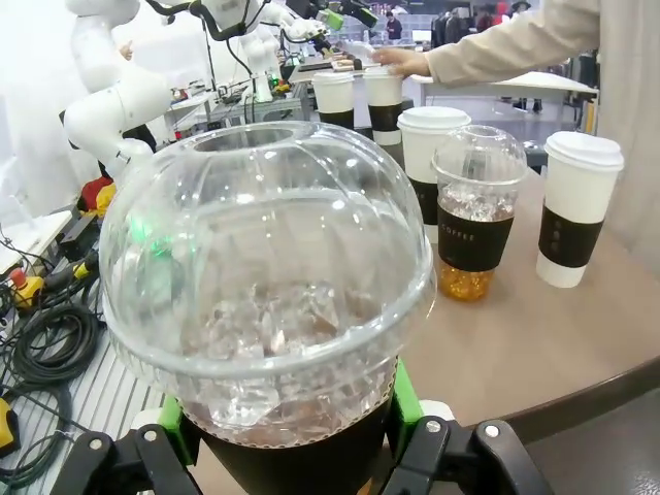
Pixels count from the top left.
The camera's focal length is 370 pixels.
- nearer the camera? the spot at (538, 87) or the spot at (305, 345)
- the spot at (305, 345)
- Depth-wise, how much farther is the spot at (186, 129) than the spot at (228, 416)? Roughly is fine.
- 2604 millimetres
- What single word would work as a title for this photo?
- Cups
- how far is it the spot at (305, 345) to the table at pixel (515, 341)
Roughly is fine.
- 316 millimetres
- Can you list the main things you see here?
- Cups, robot arms, tables, cables, a person's arm
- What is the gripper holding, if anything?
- A clear cup with a domed lid and black sleeve
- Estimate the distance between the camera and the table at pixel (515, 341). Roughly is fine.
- 326 millimetres
